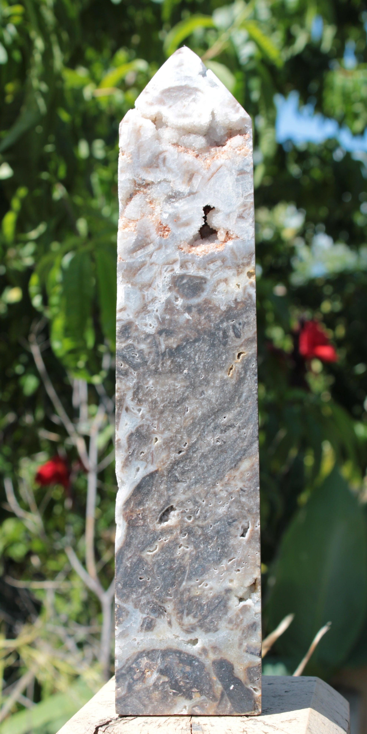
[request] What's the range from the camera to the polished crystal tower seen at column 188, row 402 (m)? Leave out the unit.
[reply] 0.286
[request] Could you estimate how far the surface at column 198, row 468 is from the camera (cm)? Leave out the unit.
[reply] 28.6
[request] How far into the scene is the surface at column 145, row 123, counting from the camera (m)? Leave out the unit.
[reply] 0.293
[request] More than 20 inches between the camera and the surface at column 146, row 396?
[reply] no
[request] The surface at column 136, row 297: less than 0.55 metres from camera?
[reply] yes
